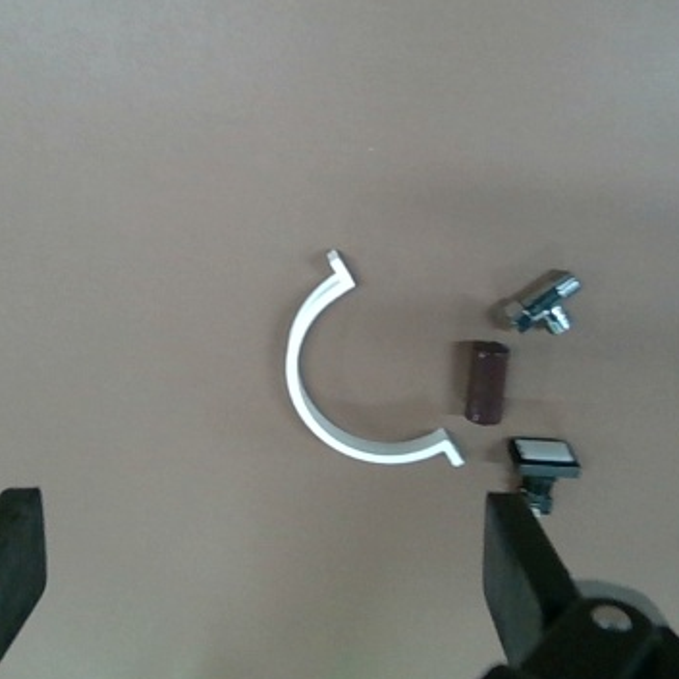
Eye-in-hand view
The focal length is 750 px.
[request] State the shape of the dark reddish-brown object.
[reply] A short cylinder
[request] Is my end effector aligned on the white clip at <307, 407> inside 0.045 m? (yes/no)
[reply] no
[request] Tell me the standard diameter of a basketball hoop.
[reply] A standard basketball hoop is 18 inches, or about 46 centimetres, in diameter.
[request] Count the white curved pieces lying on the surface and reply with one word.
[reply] One
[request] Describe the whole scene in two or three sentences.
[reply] Several small objects lie on a plain brownish-grey surface: a white curved piece, a shiny metal fitting, a dark reddish-brown cylinder and a dark part with a pale rectangular top. Black gripper fingers show at the lower left and lower right edges.
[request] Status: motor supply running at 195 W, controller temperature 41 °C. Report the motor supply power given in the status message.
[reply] The motor supply is running at 195 W.
